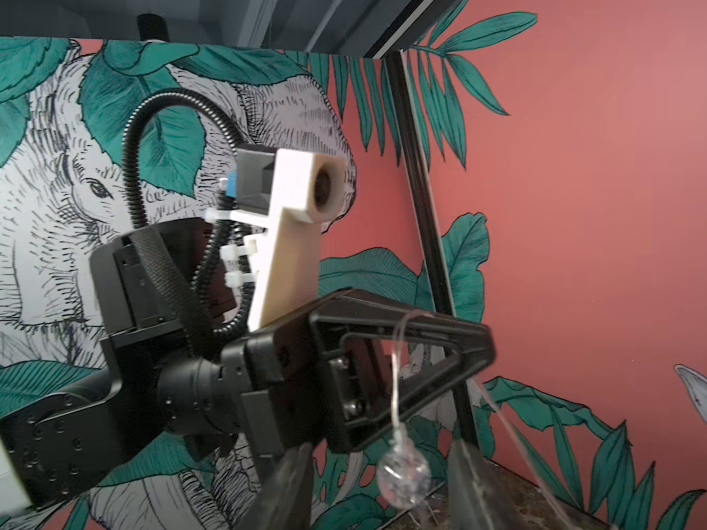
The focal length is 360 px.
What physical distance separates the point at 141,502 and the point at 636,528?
2.710ft

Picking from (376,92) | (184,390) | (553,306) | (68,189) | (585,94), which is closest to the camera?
(184,390)

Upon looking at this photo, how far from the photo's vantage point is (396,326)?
0.16m

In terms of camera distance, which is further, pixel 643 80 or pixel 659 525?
pixel 659 525

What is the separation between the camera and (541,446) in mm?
723

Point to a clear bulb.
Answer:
(402,475)

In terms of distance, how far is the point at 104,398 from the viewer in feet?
0.71

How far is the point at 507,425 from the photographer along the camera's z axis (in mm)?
789

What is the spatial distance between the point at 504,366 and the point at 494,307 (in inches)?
4.85

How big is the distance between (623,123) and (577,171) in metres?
0.09

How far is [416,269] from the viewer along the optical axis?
2.842 feet

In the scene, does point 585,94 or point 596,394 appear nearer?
point 585,94

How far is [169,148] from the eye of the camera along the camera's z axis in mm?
631

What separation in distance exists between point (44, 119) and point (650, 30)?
0.88 metres

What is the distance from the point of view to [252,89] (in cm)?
69.8

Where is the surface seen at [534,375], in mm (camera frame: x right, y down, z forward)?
(370, 210, 707)

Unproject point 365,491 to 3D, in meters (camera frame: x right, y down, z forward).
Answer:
(0.030, 0.458, 0.783)

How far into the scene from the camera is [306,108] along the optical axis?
745 millimetres
